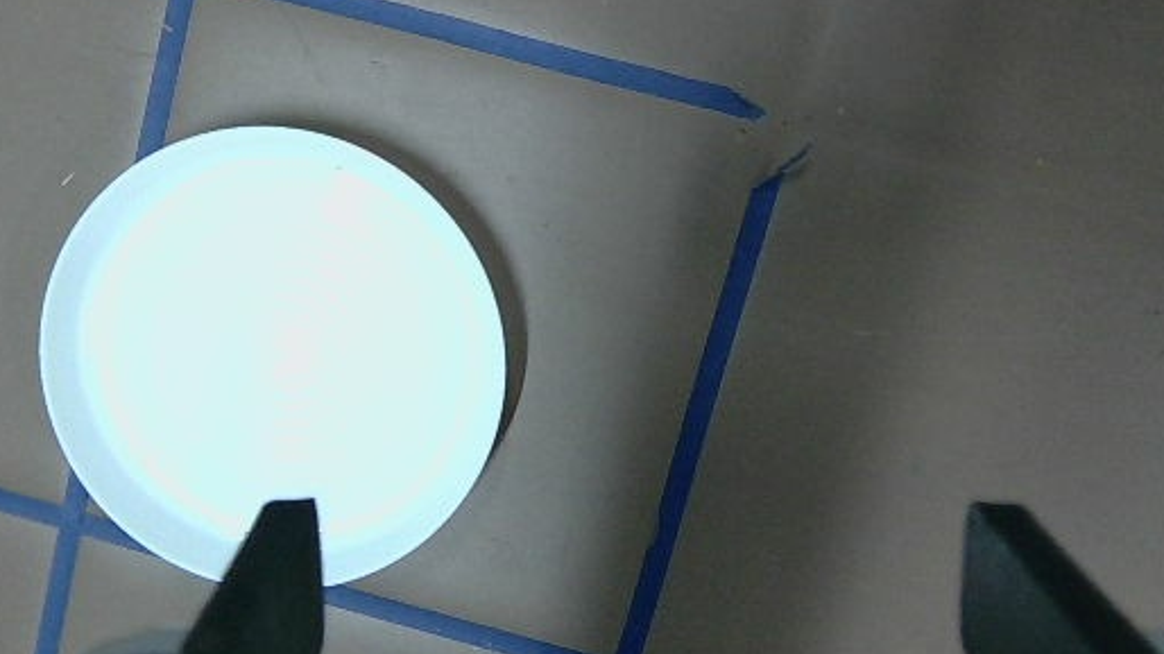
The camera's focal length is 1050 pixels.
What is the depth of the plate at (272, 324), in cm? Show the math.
True size ≈ 18.4 cm
Opposite edges: (41, 355), (503, 355)
Size in pixels = 503 − 41 = 462 px
Distance = focal length × true size ÷ size in pixels = 1050 × 18.4 ÷ 462 = 41.8 cm
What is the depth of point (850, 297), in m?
0.398
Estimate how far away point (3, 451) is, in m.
0.437
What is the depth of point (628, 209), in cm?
40.2
